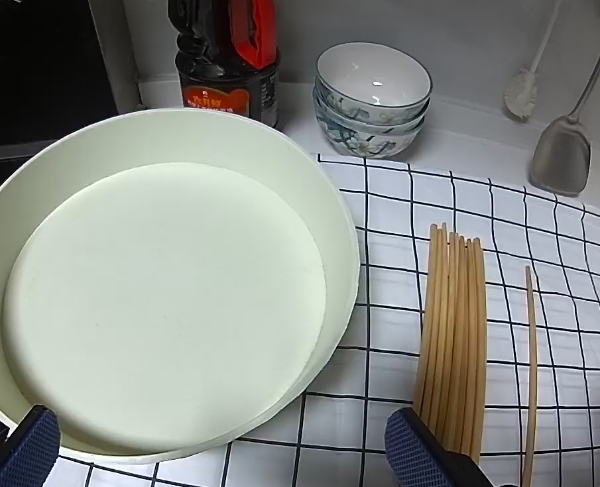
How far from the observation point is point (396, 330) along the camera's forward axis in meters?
0.316

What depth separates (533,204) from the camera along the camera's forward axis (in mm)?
406

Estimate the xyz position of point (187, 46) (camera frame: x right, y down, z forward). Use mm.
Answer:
(-93, -182, 328)

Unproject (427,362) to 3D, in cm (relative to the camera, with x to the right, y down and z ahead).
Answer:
(10.3, 9.0, 30.1)

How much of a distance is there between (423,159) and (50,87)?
419mm

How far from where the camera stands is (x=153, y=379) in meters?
0.246

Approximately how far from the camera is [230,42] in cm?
32.8

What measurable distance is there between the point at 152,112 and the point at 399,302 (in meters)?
0.266

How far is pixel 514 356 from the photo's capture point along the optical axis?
31.4 cm

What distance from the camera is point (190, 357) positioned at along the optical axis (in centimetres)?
26.0

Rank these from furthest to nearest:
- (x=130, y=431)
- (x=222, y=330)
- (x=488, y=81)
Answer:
(x=488, y=81)
(x=222, y=330)
(x=130, y=431)

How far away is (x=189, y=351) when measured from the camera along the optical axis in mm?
262

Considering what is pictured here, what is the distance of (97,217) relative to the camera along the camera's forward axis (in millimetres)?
322

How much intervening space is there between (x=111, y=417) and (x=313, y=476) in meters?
0.141

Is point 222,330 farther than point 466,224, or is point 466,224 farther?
point 466,224

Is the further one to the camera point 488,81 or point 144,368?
point 488,81

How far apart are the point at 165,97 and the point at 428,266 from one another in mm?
351

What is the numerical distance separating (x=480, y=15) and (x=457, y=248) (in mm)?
267

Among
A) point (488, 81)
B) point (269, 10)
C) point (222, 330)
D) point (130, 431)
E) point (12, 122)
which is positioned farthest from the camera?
point (488, 81)

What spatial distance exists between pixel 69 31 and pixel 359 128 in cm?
29.1

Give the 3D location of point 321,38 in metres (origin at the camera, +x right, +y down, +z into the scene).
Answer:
(0.033, -0.230, 0.416)

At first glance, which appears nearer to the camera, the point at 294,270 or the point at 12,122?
the point at 294,270

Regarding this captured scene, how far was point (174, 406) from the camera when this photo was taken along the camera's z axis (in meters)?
0.238
